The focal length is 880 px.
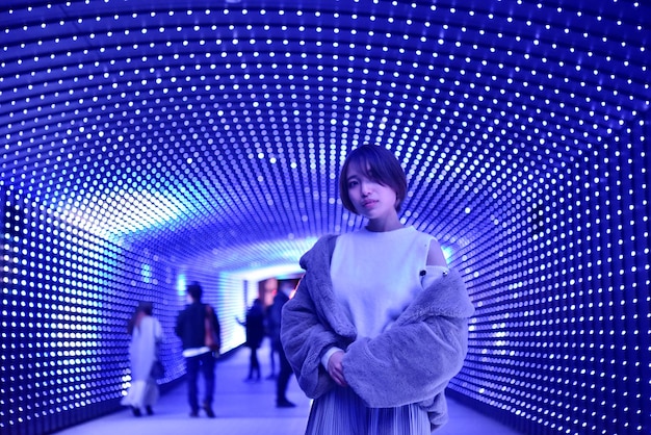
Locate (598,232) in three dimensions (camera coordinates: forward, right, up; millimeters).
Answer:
(9367, 2913, -161)

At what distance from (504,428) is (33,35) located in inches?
323

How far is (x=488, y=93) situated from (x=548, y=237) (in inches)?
82.0

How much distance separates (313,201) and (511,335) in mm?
9496

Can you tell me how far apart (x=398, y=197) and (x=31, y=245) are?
995cm

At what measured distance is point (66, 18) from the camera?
28.7 feet

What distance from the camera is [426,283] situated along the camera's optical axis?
273cm

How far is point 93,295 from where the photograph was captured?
15203 mm

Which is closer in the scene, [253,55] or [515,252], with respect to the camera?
[253,55]

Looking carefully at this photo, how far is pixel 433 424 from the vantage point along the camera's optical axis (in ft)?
9.42

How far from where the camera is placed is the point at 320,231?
1148 inches

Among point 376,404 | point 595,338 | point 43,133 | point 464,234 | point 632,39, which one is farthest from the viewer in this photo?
point 464,234

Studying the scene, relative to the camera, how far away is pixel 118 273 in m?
17.6

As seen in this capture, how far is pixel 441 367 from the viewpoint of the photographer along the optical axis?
2602 mm

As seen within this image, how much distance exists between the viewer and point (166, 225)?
20.3 meters

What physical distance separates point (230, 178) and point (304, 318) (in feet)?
49.9

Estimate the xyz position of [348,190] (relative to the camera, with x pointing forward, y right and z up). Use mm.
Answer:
(2947, 79, 89)

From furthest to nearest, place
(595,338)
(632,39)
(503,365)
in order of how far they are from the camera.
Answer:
(503,365), (595,338), (632,39)

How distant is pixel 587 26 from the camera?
316 inches

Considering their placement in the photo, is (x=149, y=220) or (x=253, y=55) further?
(x=149, y=220)

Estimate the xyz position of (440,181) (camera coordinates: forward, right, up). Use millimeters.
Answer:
(15500, 2029, 633)

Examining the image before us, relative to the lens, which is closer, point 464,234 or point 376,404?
point 376,404

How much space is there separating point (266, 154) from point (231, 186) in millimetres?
3067
